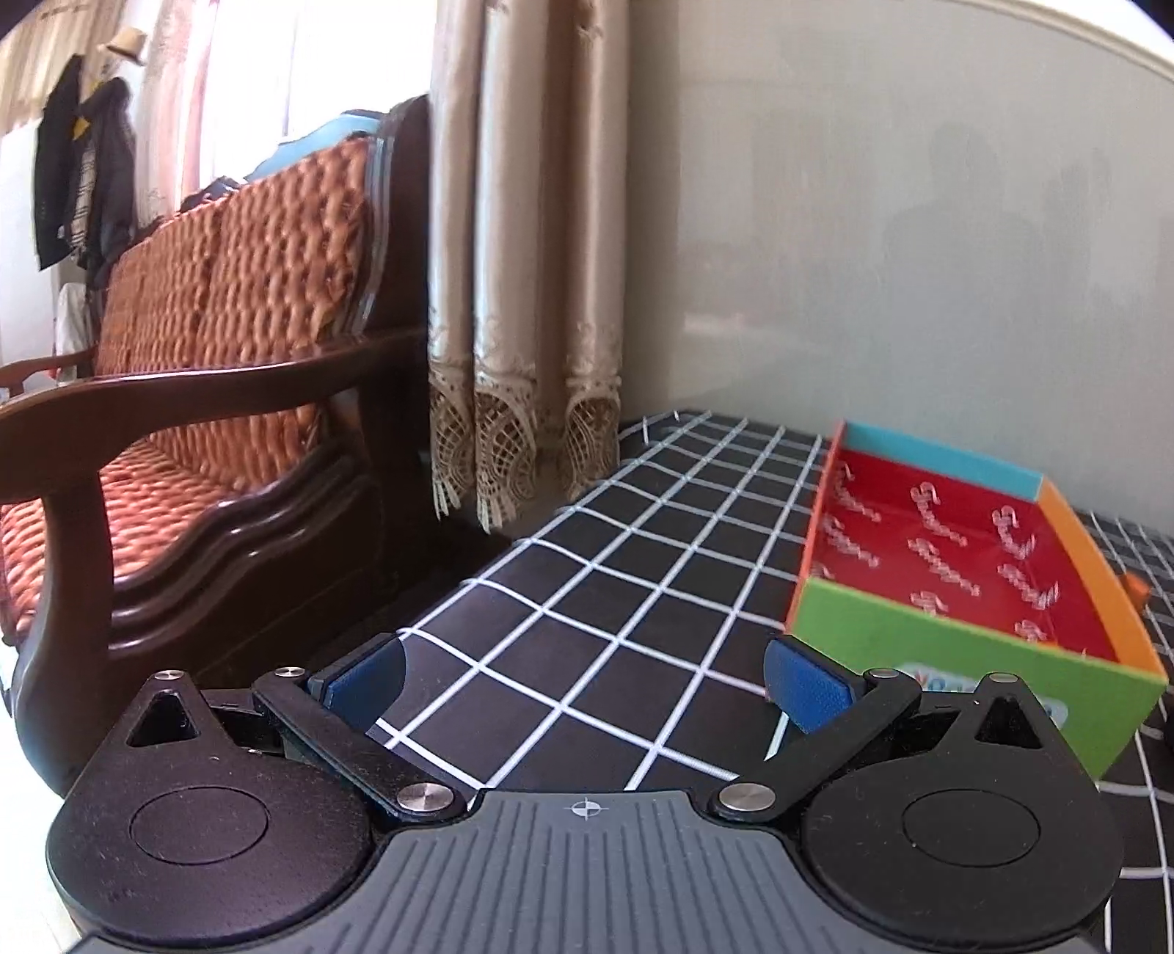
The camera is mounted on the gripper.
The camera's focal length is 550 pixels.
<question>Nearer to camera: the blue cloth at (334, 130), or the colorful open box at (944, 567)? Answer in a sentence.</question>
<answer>The nearer one is the colorful open box.</answer>
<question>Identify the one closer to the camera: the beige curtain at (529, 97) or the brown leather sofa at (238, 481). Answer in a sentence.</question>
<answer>It's the beige curtain.</answer>
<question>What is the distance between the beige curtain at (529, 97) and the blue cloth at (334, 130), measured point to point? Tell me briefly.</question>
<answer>Roughly 16.5 inches in a straight line.</answer>
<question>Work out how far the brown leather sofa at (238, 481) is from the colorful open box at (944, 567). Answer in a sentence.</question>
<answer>The distance is about 34.9 inches.</answer>
